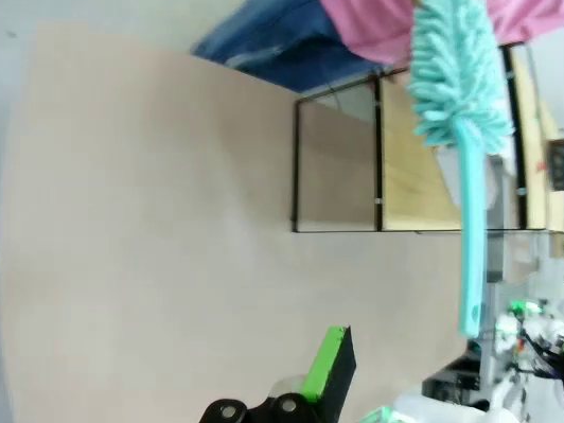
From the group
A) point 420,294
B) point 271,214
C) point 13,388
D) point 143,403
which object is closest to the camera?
point 13,388

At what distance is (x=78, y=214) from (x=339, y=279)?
55.4cm

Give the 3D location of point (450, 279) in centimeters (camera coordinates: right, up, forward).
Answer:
(54.5, -21.5, 114.6)

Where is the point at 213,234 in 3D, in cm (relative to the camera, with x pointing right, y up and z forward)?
(-9.8, -3.2, 53.7)

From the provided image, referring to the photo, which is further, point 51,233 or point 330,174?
point 330,174

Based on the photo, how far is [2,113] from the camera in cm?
88.5

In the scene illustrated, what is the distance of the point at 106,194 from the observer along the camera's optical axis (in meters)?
0.39

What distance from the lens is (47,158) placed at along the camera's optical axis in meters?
0.33

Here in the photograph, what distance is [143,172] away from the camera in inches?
17.27

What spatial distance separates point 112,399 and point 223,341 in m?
0.20

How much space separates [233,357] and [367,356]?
16.72 inches

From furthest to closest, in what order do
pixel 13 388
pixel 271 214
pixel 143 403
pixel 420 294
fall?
1. pixel 420 294
2. pixel 271 214
3. pixel 143 403
4. pixel 13 388

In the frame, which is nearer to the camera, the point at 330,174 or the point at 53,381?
the point at 53,381

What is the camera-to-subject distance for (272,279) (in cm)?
64.5

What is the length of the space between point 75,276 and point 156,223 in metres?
0.13

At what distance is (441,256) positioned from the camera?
1083 millimetres

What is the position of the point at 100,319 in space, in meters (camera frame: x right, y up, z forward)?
(-0.196, -0.112, 0.368)

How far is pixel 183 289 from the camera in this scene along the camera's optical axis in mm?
479

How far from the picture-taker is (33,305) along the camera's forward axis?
0.30m

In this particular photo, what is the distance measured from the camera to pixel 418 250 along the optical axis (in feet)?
3.23

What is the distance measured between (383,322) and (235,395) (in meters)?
0.46

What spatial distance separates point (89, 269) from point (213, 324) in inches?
8.31

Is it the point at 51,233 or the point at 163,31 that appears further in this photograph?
the point at 163,31
